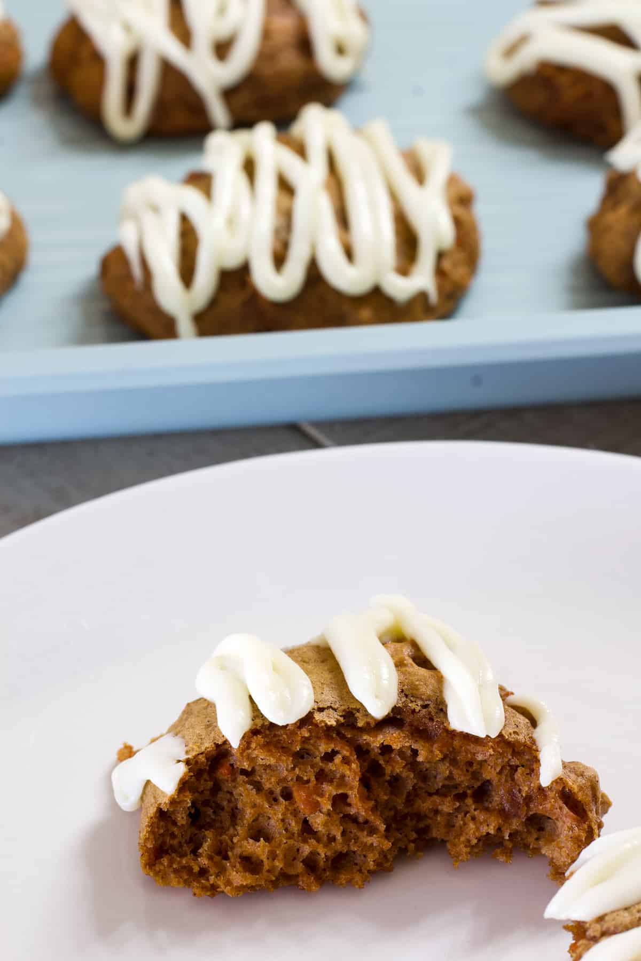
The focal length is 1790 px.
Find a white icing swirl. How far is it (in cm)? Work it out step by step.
Location: (311, 222)
Edge pixels: (120, 239), (446, 193)
Apparent size = sqrt((446 - 120)**2 + (239 - 193)**2) = 329 px
Physical size ~ 6.3 cm
Depth = focal length * physical size / apparent size = 1790 * 6.3 / 329 = 34.3 cm
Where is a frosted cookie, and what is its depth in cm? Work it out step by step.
Location: (351, 761)
Edge pixels: (112, 780), (589, 769)
Apparent size = sqrt((589 - 112)**2 + (780 - 769)**2) = 477 px
Physical size ~ 6.1 cm
Depth = focal length * physical size / apparent size = 1790 * 6.1 / 477 = 22.9 cm
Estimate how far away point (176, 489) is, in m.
0.264
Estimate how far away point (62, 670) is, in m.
0.245
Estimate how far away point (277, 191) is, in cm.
34.3
